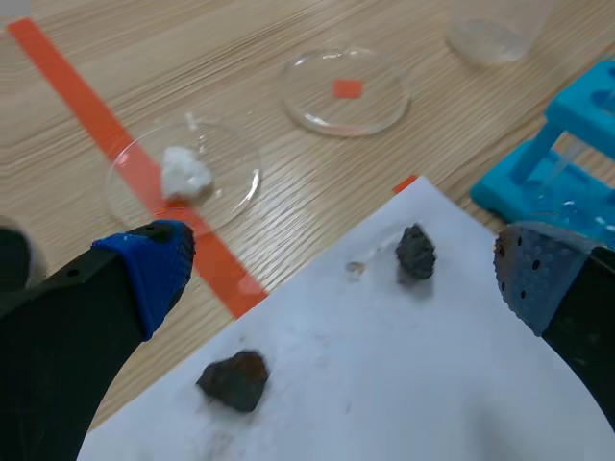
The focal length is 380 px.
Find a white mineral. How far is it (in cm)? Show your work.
Position in the image: (184, 174)
Endpoints: (160, 173), (212, 173)
Span in the image = 212 - 160 = 52 px
Physical span ≈ 2.8 cm
Depth = focal length × physical span / span in the image = 380 × 2.8 / 52 = 20.5 cm
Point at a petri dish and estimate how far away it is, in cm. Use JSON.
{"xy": [345, 88], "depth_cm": 27.0}
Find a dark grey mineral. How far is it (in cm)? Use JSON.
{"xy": [414, 253], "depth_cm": 18.2}
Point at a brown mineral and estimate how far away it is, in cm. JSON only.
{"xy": [235, 376], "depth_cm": 14.9}
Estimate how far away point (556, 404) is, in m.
0.162
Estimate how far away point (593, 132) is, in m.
0.153
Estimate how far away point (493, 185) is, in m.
0.205
